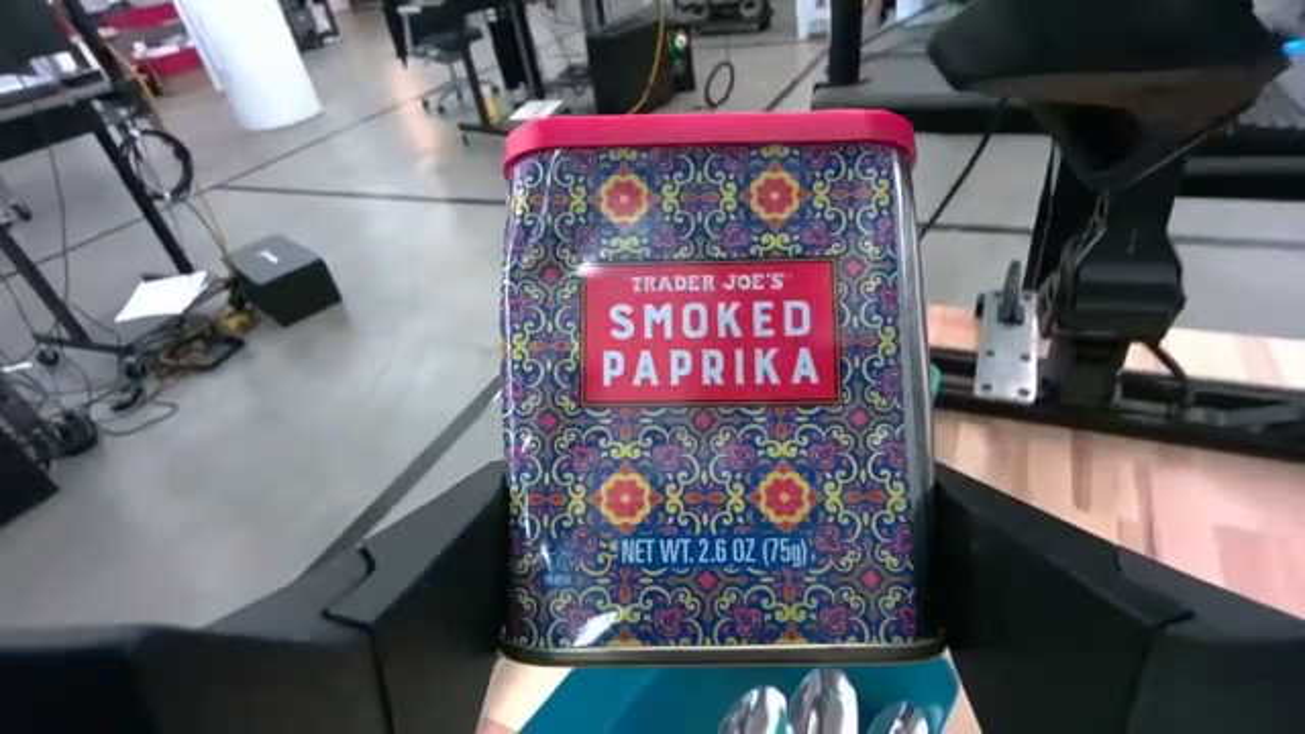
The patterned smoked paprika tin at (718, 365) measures 6 centimetres across.
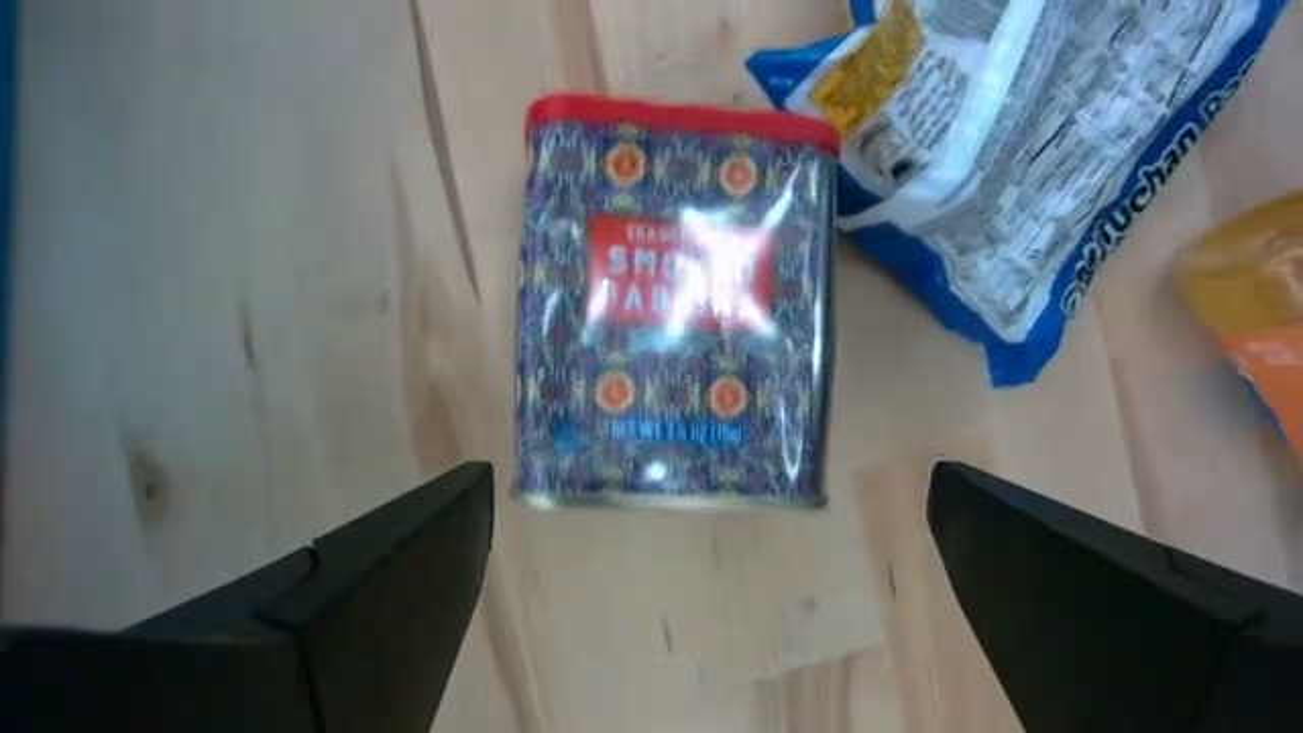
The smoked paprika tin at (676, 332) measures 6 centimetres across.
